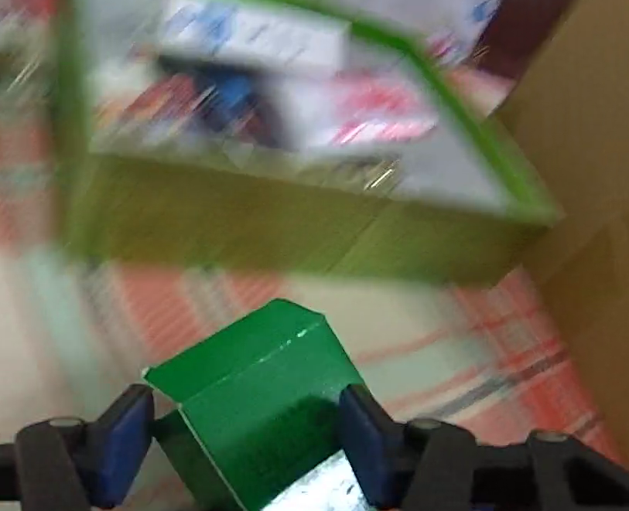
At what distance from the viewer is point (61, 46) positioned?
9.91 inches

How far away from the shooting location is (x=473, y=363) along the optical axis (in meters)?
0.298

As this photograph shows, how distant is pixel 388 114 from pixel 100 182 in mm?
195

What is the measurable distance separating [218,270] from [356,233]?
0.208ft

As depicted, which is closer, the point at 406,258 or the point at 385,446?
the point at 385,446

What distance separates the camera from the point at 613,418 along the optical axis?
319 millimetres

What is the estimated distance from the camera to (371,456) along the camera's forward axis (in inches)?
4.32

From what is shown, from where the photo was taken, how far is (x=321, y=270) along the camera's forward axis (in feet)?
0.899

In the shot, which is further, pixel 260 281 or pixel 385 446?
pixel 260 281

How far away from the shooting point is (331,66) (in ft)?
1.096

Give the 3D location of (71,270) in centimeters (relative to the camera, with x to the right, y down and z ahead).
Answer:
(-9.4, 0.6, 21.0)

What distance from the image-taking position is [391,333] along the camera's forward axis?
0.282m

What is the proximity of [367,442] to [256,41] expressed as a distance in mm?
250

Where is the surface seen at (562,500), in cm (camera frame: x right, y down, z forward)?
(3.7, 3.5, 7.4)

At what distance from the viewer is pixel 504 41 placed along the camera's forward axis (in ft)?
2.319

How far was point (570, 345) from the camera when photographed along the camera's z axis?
1.158ft

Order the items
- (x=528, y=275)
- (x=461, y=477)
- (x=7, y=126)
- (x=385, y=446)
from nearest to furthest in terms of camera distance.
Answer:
(x=461, y=477), (x=385, y=446), (x=7, y=126), (x=528, y=275)

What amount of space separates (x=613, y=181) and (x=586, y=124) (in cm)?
4.4

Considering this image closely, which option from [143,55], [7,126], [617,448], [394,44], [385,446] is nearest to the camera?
[385,446]

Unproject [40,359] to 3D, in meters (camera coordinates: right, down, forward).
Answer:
(-0.092, 0.035, 0.178)

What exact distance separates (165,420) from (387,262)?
0.176m

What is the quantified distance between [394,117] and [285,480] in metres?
0.247
